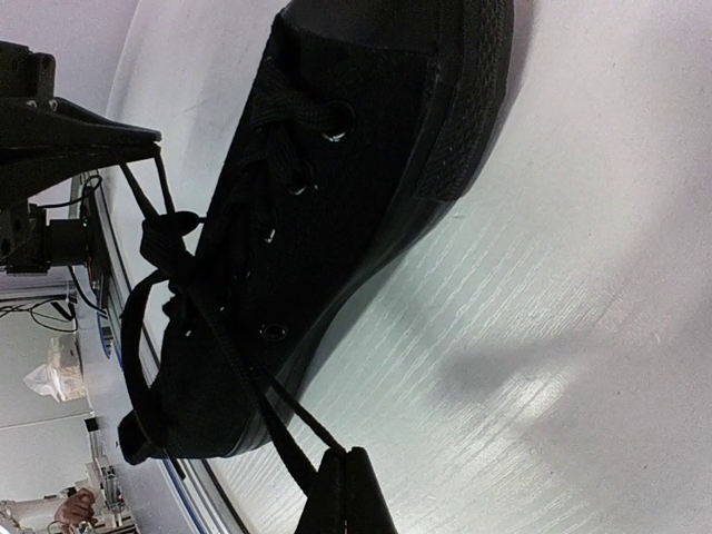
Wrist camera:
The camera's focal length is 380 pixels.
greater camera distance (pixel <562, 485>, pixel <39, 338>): Pixel <39, 338>.
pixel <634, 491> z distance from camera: 7.4 cm.
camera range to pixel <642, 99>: 7.1 cm.
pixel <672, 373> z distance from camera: 7.0 cm.
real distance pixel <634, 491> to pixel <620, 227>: 7.4 cm.
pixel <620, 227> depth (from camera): 8.0 cm.
